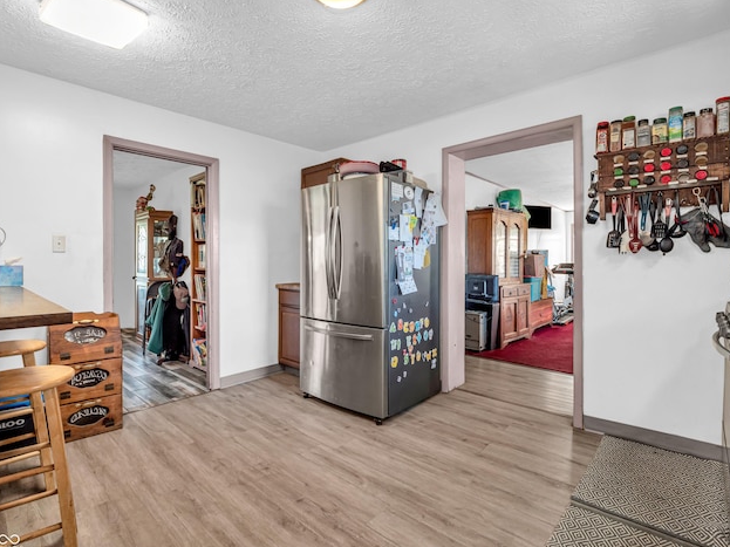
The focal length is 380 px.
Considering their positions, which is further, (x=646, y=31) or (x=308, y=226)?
(x=308, y=226)

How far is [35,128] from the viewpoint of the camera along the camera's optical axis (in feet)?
8.42

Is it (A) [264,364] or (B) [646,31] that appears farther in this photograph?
(A) [264,364]

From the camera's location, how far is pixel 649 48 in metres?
2.31

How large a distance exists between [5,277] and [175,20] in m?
1.91

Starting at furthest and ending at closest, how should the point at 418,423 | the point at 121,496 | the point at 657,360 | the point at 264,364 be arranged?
the point at 264,364, the point at 418,423, the point at 657,360, the point at 121,496

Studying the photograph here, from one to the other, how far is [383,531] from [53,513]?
156 cm

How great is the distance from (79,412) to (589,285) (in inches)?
141

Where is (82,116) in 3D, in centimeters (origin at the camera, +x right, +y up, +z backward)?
(-206, 114, -276)

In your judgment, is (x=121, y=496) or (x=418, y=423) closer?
(x=121, y=496)

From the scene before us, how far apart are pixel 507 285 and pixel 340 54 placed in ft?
13.6

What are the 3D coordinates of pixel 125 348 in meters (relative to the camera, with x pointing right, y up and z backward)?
(-3.18, -1.00, -5.02)

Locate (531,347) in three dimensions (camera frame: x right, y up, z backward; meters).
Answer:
(2.32, -1.03, -5.32)

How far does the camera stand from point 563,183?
620cm

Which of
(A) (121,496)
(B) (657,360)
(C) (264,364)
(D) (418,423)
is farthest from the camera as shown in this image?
(C) (264,364)

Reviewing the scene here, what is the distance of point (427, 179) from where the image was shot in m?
3.50

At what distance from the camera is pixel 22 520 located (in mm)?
1731

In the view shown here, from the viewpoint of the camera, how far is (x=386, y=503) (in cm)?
189

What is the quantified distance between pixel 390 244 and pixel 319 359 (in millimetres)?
1141

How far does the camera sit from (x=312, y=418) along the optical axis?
2.90 meters

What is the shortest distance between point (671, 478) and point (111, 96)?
442 centimetres

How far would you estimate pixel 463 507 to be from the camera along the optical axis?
1.85 meters

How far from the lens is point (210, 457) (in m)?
2.32
